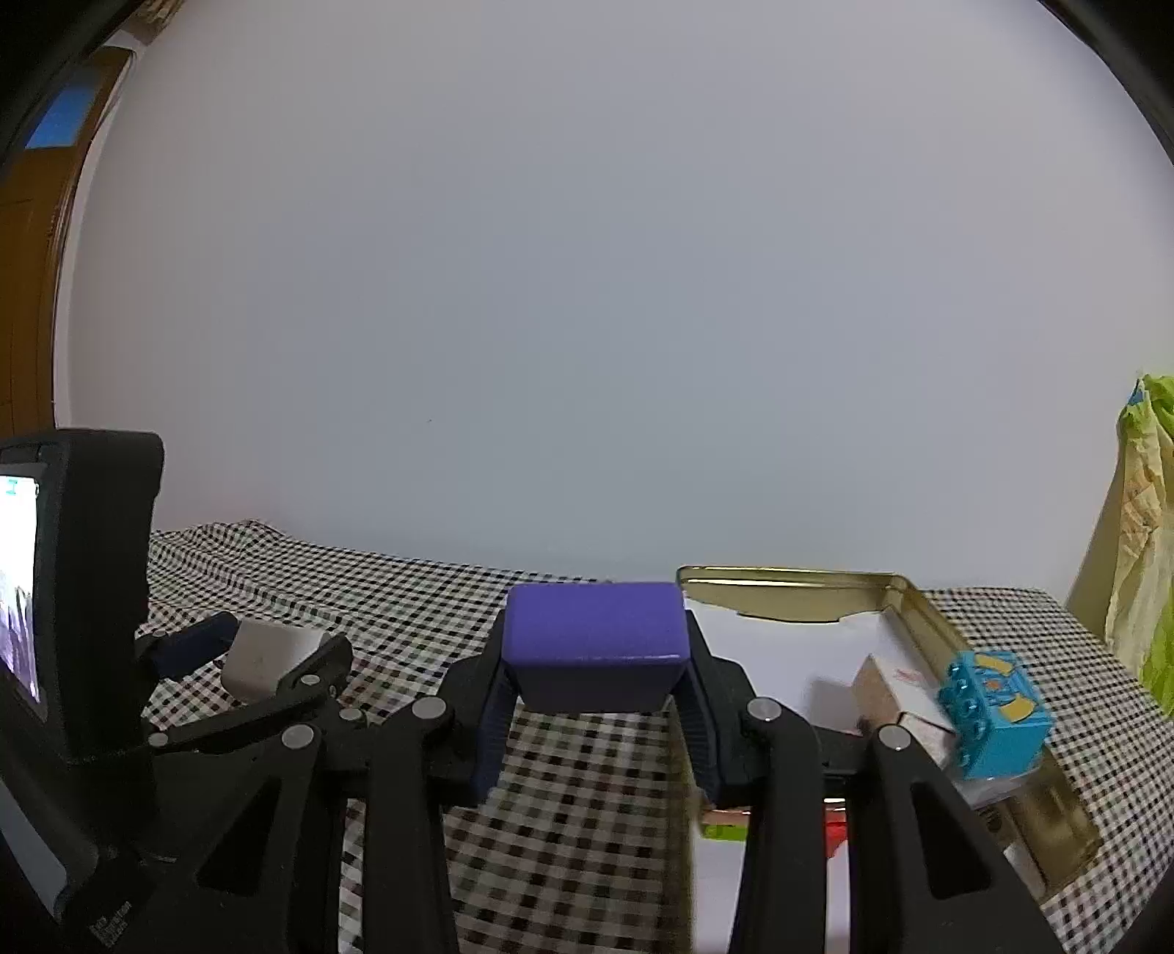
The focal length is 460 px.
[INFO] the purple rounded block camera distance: 3 inches.
